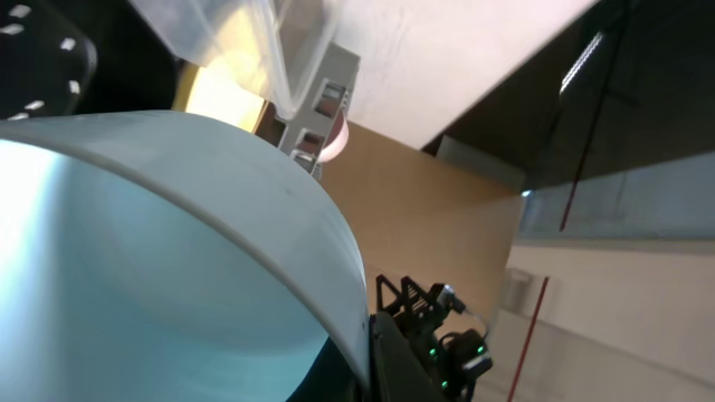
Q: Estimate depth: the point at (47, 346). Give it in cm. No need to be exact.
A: 12
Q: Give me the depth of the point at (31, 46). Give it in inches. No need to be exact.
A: 6
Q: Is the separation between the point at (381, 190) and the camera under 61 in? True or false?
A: True.
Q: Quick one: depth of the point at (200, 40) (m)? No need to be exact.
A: 0.17
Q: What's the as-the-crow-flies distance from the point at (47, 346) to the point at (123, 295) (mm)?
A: 25
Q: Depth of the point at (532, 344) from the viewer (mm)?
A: 2612
